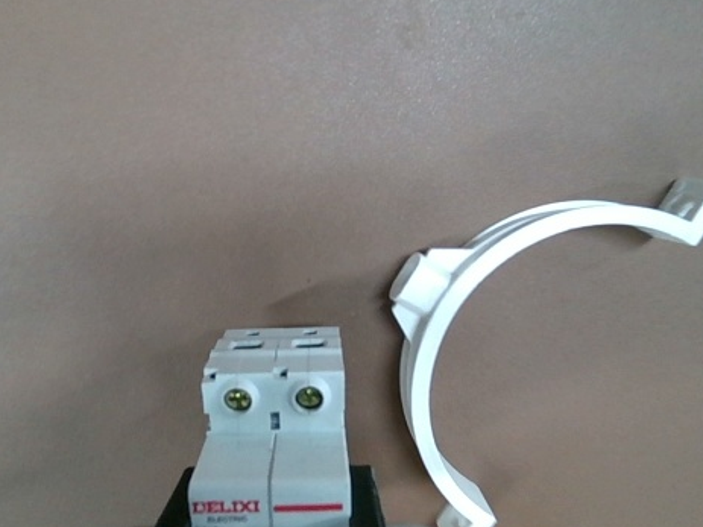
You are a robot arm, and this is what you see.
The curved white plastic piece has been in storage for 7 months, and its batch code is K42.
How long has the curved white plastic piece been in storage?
It has been in storage for 7 months.
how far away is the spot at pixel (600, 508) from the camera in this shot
Approx. 22.9 cm.
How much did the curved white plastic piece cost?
Can't tell from the photo.
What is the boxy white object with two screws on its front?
It is a circuit breaker.
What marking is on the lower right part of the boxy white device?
There is a red horizontal stripe on it.
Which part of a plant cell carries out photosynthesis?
Photosynthesis takes place in the chloroplasts.
